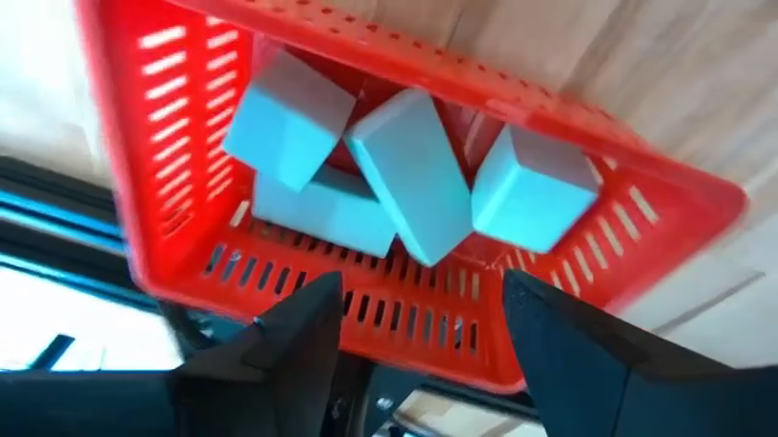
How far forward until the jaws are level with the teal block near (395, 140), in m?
0.03 meters
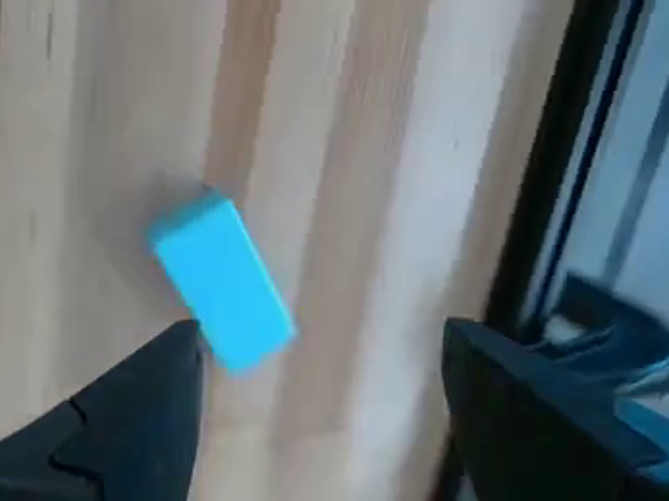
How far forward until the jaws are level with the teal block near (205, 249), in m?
0.09 meters
